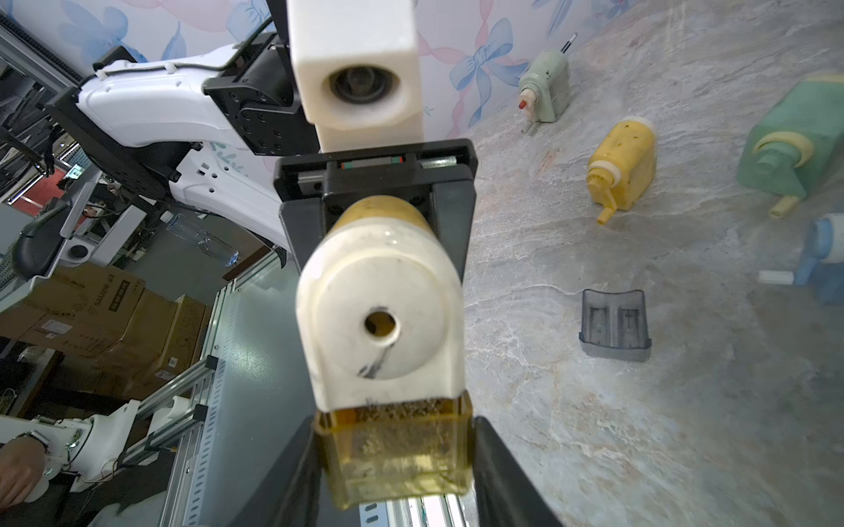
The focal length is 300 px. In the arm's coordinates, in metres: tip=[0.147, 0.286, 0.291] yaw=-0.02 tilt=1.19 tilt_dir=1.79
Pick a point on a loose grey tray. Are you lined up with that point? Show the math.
Loose grey tray: at (615, 325)
Spot straight below the gripper: (405, 432)
Gap right in the image ~ 0.103 m
Gap up in the image ~ 0.132 m
Image right, in the arm's axes = (cos(yaw), sin(yaw)) = (cos(-0.02), sin(-0.02)) = (1.000, -0.020)
Image up, in the arm's axes = (-sin(yaw), cos(yaw)) = (0.020, 1.000)
Move = gap right * image right + gap up * image up = 0.103 * (1.000, -0.020) + 0.132 * (0.020, 1.000) = (0.106, 0.130) m
New position = tip + move = (0.147, 0.286) + (0.106, 0.130) = (0.253, 0.416) m
Length of the move = sqrt(0.106**2 + 0.130**2) = 0.168 m
Lined up (within 0.02 m)? 0.168 >= 0.02, so no
